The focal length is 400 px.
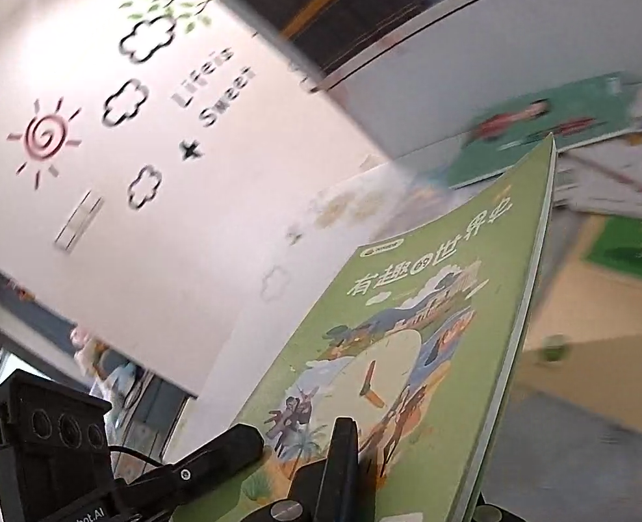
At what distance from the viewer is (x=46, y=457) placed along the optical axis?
0.154 m

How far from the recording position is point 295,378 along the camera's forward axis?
177 millimetres

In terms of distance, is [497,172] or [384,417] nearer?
[384,417]

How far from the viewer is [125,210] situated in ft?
4.737

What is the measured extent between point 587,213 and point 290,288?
45.3 centimetres

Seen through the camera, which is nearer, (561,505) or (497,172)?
(561,505)

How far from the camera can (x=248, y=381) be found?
542 millimetres

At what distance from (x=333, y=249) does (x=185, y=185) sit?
46.74 inches

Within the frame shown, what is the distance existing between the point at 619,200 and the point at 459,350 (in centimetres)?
24.0

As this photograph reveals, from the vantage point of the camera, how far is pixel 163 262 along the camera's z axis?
149.4 centimetres

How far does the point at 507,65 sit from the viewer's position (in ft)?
1.390

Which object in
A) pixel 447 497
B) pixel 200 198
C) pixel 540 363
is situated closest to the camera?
pixel 447 497

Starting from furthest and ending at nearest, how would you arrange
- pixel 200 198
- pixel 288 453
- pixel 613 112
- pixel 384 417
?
1. pixel 200 198
2. pixel 613 112
3. pixel 288 453
4. pixel 384 417

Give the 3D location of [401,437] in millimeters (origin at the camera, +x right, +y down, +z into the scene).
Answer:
(20, 45, 94)

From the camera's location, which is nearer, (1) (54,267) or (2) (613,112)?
(2) (613,112)

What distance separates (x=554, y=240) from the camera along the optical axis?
0.279m

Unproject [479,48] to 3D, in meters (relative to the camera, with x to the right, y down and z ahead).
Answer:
(0.182, -0.274, 0.424)

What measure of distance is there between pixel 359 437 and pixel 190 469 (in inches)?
2.92

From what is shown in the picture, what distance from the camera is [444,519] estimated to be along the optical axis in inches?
2.44

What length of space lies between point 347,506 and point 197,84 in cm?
189.4

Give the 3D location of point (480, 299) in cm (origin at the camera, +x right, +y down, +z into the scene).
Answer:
(4.7, 1.1, 11.1)

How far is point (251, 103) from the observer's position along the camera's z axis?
5.877 ft

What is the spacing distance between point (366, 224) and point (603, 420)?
1.406ft
